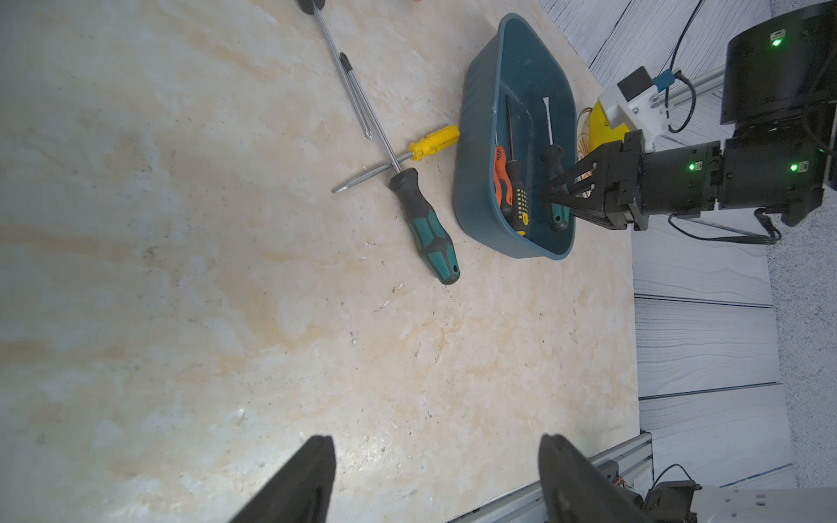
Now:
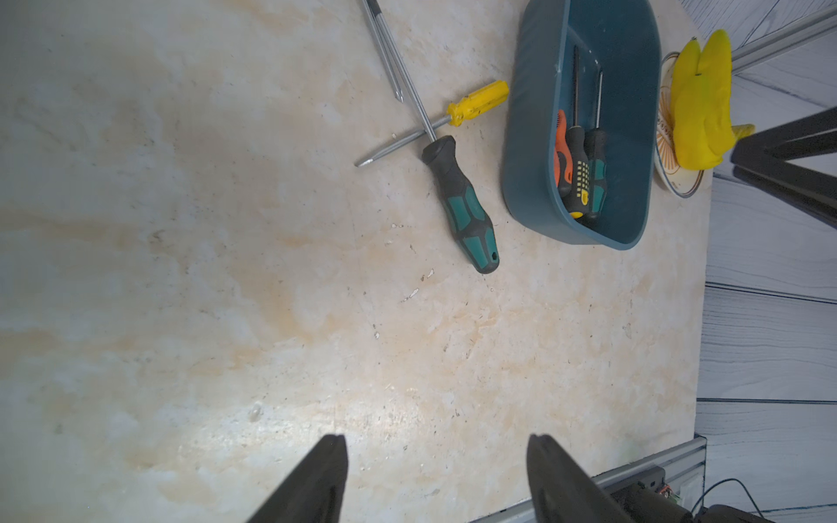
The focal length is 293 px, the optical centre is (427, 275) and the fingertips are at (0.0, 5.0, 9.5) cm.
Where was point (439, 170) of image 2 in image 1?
[404, 196]
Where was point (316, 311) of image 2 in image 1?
[298, 320]
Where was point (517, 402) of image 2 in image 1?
[483, 403]
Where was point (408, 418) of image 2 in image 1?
[384, 420]
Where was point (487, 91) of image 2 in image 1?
[442, 133]
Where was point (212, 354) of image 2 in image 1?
[199, 362]
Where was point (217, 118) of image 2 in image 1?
[209, 150]
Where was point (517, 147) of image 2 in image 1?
[463, 174]
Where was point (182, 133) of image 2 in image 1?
[177, 161]
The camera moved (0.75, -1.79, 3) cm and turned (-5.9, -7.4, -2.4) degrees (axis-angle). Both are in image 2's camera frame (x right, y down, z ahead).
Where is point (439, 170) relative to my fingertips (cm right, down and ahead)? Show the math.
Match in image 1: (404, 196)
Lens distortion: small
With the camera's turn undone = (404, 196) rotated by (5.9, 7.4, 2.4) degrees = (446, 163)
Disparity in x = 446 − 439 = 7 px, too small to triangulate
Estimated depth ≈ 22.8 cm
Right of the camera ≈ 0.9 cm
Down from the camera ≈ -7.7 cm
Offset = (right, down, depth) − fingertips = (0.9, -7.7, 22.8) − (0.0, 5.0, 9.5) = (0.9, -12.7, 13.3) cm
Would closing now pinch that exact spot? no
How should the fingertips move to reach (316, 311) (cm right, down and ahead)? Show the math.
Match in image 1: (298, 320)
Lens distortion: small
With the camera's turn undone = (298, 320) rotated by (5.9, 7.4, 2.4) degrees = (341, 284)
Disparity in y = 284 − 311 = -27 px
Pixels from centre = 284 − 275 = 9 px
Depth = (focal length × move down − pixels from centre × move ahead) / disparity = (293 × (-1.79) − 9 × 3) / (-27) = (-524.47 − 27) / (-27) = -551.47 / (-27) = 20.4 cm
Right of the camera = (x − centre x) × depth / focal length = (316 − 427) × 20.4 / 293 = -7.7 cm
Down from the camera = (y − centre y) × depth / focal length = (311 − 275) × 20.4 / 293 = 2.5 cm
Offset = (right, down, depth) − fingertips = (-7.7, 2.5, 20.4) − (0.0, 5.0, 9.5) = (-7.7, -2.5, 10.9) cm
Would closing now pinch that exact spot? no
